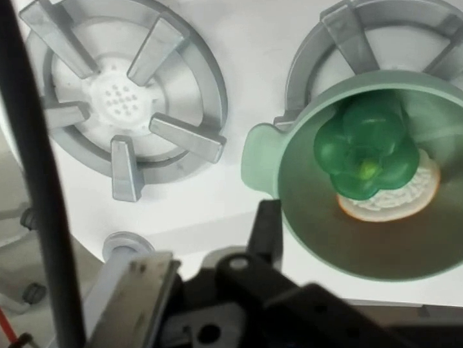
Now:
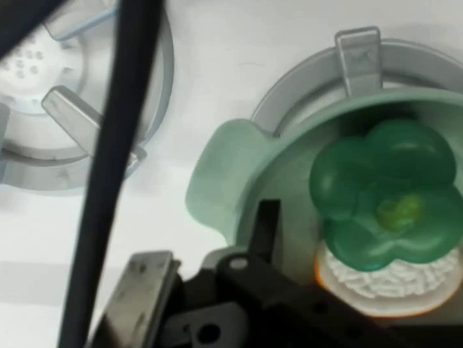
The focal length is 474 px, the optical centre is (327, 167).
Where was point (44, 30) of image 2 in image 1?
[130, 81]
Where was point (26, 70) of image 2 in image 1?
[130, 109]
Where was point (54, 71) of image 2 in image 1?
[147, 104]
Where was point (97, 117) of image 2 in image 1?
[185, 126]
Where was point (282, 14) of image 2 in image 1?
[280, 8]
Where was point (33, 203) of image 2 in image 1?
[169, 190]
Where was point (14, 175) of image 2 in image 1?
[150, 177]
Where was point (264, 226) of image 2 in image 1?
on the gripper
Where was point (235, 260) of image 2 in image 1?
on the gripper
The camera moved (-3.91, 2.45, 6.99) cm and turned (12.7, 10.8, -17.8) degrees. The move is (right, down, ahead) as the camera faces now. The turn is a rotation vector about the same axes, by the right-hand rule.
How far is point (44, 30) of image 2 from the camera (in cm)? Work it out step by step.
Match in image 1: (130, 81)
Lens distortion: small
Without the rotation = (130, 81) rotated by (-12.7, -10.8, 17.8) degrees = (48, 109)
Shift in y = 109 - 30 = 79 px
Pixels from centre = 109 - 167 = -58 px
Depth = (focal length × move down - pixels from centre × move ahead) / shift = (474 × 2.45 - (-58) × 6.99) / 79 = (1161.3 - (-405.42)) / 79 = 1566.72 / 79 = 19.8 cm
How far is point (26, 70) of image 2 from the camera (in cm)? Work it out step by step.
Match in image 1: (130, 109)
Lens distortion: small
Without the rotation = (130, 109) rotated by (-12.7, -10.8, 17.8) degrees = (35, 136)
Shift in y = 136 - 70 = 66 px
Pixels from centre = 136 - 167 = -31 px
Depth = (focal length × move down - pixels from centre × move ahead) / shift = (474 × 2.45 - (-31) × 6.99) / 66 = (1161.3 - (-216.69)) / 66 = 1377.99 / 66 = 20.9 cm
